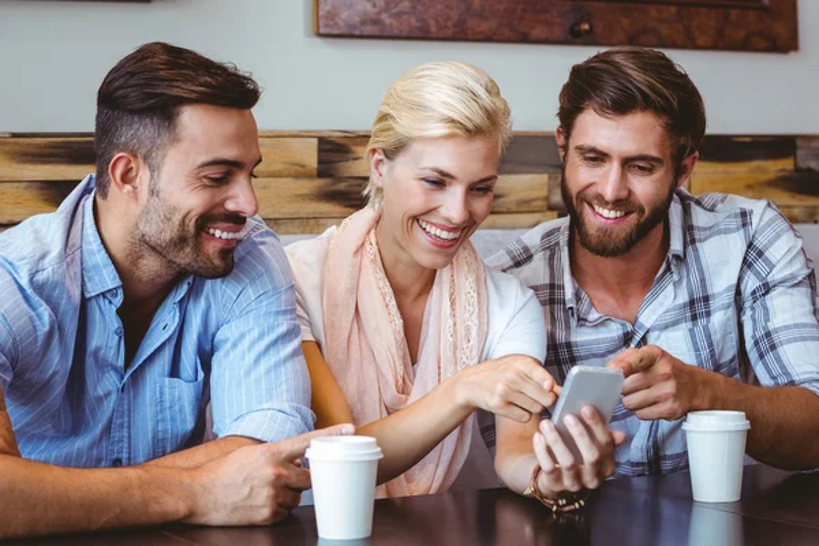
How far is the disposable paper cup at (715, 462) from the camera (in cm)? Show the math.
Edge pixels: (715, 410), (714, 503)
True size ≈ 12.7 cm
Size in pixels = √((715 − 714)² + (503 − 410)²) = 93 px
Focal length ≈ 1090 px
Distance = focal length × true size ÷ size in pixels = 1090 × 12.7 ÷ 93 = 148.8 cm
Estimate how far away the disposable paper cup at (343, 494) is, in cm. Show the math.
Edge pixels: (343, 435), (343, 540)
True size ≈ 11.9 cm
Size in pixels = 540 − 435 = 105 px
Distance = focal length × true size ÷ size in pixels = 1090 × 11.9 ÷ 105 = 123.5 cm
